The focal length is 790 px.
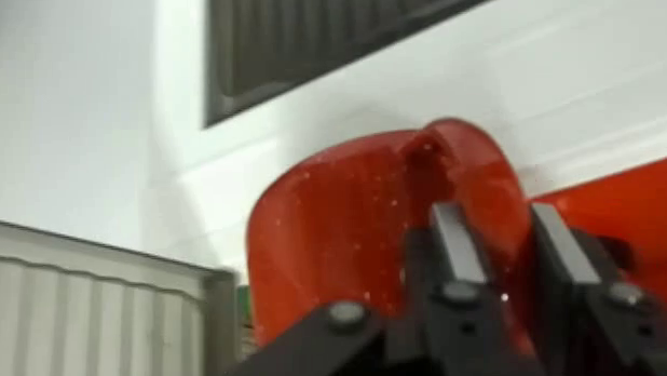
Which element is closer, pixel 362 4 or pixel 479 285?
pixel 479 285

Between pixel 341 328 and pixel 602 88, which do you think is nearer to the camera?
pixel 341 328

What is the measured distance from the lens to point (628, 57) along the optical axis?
8.91 inches

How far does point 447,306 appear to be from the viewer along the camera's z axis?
0.416ft

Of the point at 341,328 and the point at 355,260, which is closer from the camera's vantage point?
the point at 341,328

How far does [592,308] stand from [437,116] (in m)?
0.142

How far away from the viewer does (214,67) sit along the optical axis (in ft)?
1.130

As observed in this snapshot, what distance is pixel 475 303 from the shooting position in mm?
127

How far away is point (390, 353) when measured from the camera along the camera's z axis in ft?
0.400

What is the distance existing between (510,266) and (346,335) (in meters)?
0.049

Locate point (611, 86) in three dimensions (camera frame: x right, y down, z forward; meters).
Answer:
(0.080, -0.029, 0.227)

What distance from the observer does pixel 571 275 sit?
13.7cm

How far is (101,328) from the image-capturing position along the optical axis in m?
0.265

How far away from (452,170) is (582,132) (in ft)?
0.242

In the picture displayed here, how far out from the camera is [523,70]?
9.68 inches

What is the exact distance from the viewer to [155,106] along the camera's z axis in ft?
1.177

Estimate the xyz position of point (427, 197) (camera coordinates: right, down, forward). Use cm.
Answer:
(2.1, 0.2, 17.9)

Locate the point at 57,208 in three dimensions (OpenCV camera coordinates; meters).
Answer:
(-0.362, 0.027, 1.047)

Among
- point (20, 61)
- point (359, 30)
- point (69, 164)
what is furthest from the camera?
point (20, 61)

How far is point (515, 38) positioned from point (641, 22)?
0.129 feet

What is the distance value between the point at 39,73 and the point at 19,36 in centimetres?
10.8

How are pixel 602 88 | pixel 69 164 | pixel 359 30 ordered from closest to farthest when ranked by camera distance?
pixel 602 88 < pixel 359 30 < pixel 69 164
